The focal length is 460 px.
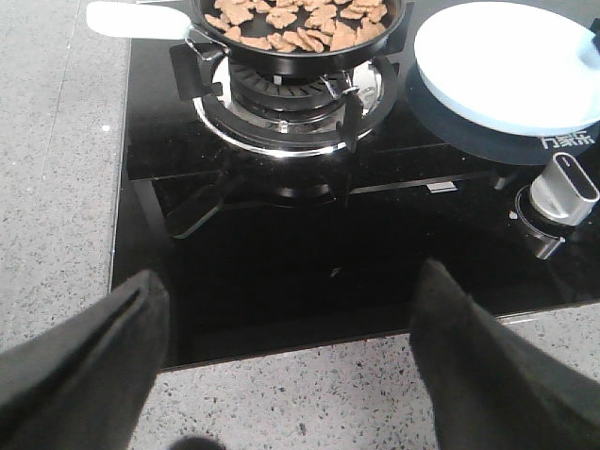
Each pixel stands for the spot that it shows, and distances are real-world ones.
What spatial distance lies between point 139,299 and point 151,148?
303 millimetres

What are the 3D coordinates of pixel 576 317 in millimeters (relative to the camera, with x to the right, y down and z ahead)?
(174, 58, 295)

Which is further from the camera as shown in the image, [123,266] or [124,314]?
[123,266]

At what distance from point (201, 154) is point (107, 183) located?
0.246 feet

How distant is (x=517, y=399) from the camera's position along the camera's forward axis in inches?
3.02

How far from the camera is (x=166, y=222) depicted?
0.33 meters

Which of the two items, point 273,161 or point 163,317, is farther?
point 273,161

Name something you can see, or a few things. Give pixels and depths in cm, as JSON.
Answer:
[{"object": "meat", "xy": [315, 19], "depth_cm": 36.6}]

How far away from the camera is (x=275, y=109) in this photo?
375 millimetres

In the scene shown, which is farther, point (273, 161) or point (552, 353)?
point (273, 161)

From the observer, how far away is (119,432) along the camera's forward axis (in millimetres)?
93

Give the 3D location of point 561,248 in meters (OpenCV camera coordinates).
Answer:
(0.180, 0.016, 0.322)

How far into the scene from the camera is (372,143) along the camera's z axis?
380 mm

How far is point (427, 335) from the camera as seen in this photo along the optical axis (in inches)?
4.23

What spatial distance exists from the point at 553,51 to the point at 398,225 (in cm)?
26.3

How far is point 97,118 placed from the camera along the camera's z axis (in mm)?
402

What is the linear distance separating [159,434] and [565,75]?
437 mm

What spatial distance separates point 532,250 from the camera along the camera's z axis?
1.053 ft
